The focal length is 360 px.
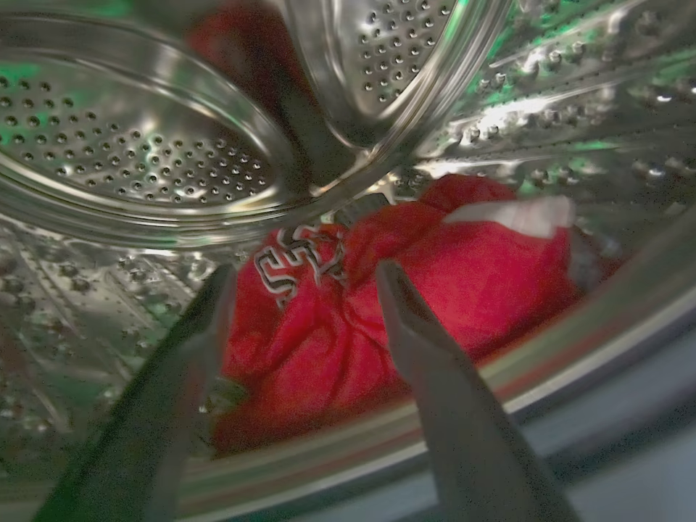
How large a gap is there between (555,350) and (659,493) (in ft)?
0.21

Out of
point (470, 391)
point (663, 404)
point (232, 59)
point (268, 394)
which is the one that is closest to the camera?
point (470, 391)

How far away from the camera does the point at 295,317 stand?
243mm

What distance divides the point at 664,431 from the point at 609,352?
3.5cm

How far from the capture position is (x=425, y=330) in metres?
0.08

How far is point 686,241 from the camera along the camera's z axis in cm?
16.4

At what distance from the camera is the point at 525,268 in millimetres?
207

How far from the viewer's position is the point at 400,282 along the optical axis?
97 mm

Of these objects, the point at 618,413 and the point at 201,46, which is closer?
the point at 618,413

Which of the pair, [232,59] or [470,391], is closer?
[470,391]

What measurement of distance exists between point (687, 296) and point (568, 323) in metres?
0.05

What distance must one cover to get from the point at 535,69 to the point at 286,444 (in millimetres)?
344

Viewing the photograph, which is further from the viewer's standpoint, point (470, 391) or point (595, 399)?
point (595, 399)

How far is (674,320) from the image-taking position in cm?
15.2

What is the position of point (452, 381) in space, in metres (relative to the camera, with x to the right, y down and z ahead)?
(0.019, 0.023, 0.070)

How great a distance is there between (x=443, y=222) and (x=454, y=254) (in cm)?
3.2

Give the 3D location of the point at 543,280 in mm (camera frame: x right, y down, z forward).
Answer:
(106, 11, 205)

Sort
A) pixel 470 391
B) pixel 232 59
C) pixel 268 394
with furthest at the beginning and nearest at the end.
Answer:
1. pixel 232 59
2. pixel 268 394
3. pixel 470 391

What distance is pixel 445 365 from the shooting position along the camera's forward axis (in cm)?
7.2

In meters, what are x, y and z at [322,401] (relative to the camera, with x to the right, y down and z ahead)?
(-0.015, 0.080, 0.206)

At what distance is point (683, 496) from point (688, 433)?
0.85 inches

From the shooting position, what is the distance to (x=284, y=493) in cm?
15.8

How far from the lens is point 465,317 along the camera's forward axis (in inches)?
8.27
